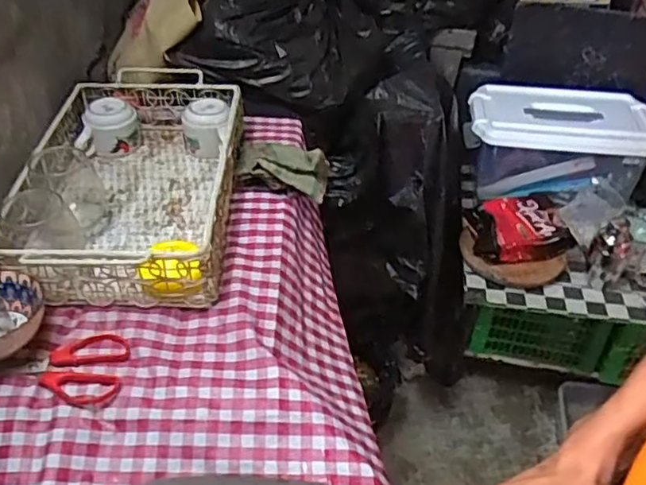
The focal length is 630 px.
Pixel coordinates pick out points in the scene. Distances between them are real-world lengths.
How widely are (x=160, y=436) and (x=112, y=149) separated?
45.7 cm

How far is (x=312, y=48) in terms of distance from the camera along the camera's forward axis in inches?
42.18

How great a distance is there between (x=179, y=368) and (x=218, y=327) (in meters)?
0.064

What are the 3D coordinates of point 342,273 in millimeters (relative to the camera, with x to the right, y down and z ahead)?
(38, 63, 1274)

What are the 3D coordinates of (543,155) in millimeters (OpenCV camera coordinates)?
(455, -180, 1325)

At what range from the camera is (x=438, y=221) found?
1.173 m

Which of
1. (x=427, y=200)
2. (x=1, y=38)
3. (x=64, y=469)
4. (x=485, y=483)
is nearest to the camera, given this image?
(x=64, y=469)

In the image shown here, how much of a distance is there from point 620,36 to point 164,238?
1.111 metres

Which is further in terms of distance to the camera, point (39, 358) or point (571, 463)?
point (39, 358)

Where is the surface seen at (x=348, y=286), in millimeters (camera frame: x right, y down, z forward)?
(52, 91, 1301)

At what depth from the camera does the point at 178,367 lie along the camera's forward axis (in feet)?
2.095

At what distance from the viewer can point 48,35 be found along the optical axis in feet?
2.722

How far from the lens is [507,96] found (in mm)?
1436

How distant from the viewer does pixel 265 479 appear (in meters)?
0.576

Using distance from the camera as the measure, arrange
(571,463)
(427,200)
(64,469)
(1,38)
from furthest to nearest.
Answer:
(427,200)
(1,38)
(64,469)
(571,463)

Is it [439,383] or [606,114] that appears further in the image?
[439,383]

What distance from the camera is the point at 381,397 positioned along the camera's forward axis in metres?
1.252

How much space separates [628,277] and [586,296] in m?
0.092

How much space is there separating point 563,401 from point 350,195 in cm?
74.9

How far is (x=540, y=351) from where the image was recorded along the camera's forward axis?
1.426 m

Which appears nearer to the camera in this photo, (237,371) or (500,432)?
(237,371)

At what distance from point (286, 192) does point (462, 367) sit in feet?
2.876

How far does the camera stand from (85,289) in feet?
2.237
